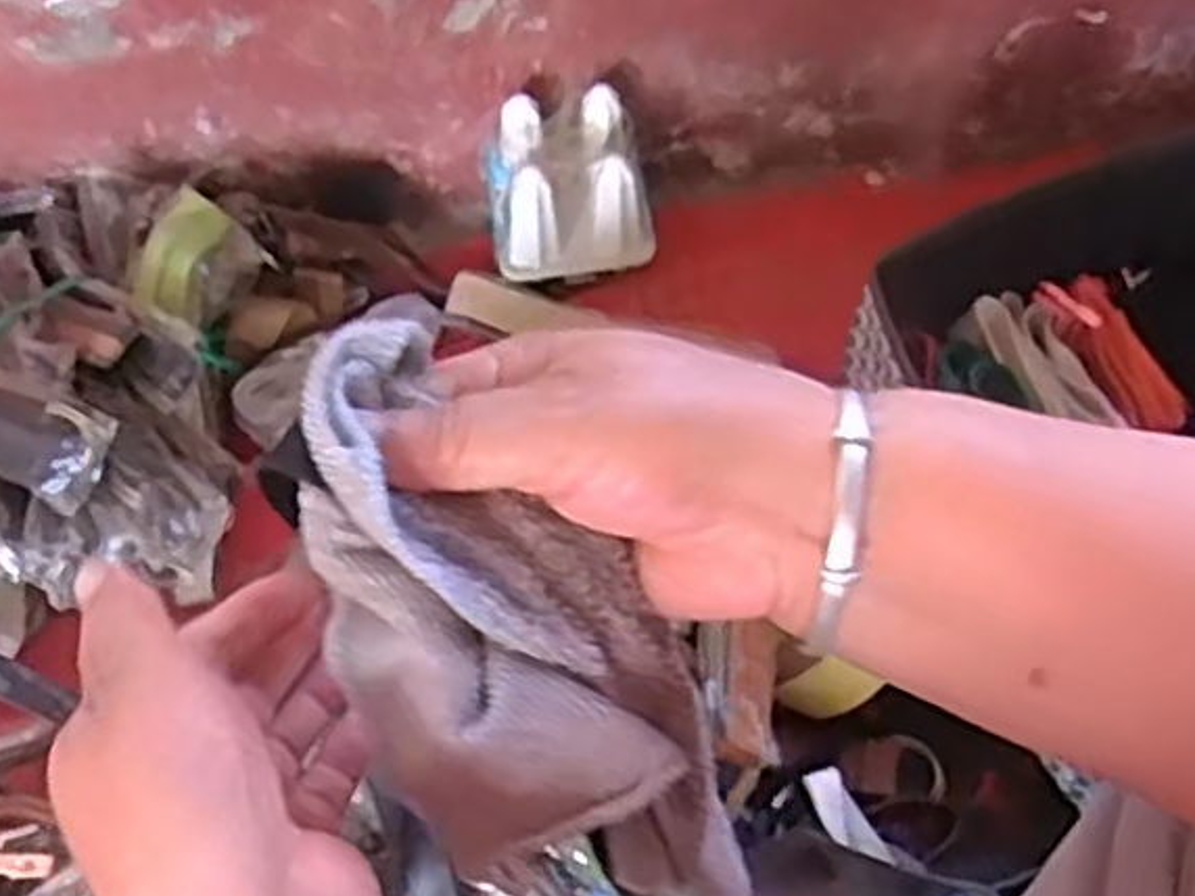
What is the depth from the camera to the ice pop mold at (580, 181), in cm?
103.3
